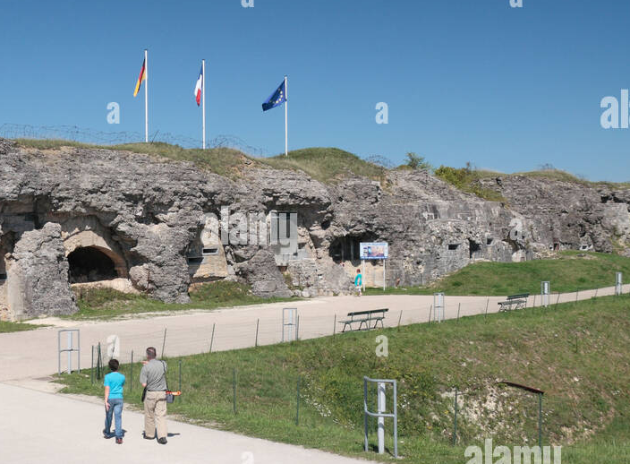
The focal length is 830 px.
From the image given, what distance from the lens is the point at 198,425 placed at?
17.1m

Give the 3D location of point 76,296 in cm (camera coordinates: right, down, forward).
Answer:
(-1099, 298, 3755)

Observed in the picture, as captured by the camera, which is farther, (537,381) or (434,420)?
(537,381)

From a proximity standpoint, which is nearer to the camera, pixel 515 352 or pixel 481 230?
pixel 515 352

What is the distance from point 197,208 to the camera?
134 feet

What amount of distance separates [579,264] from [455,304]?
15830 mm

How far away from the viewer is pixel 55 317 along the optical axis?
34165 mm

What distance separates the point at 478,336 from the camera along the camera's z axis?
30243mm

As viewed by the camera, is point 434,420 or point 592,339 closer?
point 434,420

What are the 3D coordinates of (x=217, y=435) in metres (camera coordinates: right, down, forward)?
(-1.92, 4.00, 16.07)

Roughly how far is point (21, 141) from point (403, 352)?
21.0 metres

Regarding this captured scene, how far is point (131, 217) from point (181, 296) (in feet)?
14.8

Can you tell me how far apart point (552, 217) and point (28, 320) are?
4536 cm

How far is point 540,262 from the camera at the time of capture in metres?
53.5

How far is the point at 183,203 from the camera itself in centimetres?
4029

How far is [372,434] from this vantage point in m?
18.7

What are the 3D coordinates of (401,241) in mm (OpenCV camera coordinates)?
(5117, 585, 50319)

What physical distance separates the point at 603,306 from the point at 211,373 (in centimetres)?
2177

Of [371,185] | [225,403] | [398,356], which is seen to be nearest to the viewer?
[225,403]

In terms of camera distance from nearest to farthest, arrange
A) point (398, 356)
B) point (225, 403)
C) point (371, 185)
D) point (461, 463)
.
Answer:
point (461, 463), point (225, 403), point (398, 356), point (371, 185)

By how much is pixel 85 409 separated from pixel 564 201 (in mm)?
56604

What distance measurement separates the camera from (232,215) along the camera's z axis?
1693 inches

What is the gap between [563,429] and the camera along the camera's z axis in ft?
84.3
